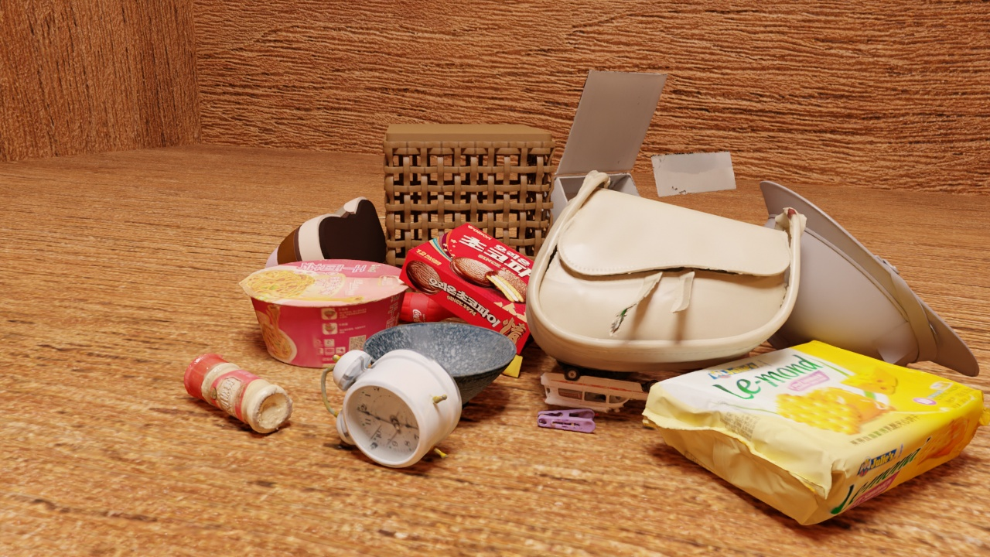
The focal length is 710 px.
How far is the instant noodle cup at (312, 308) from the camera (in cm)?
77.3
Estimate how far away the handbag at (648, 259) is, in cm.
61.2
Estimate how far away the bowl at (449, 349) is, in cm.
64.1
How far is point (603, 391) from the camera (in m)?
0.617
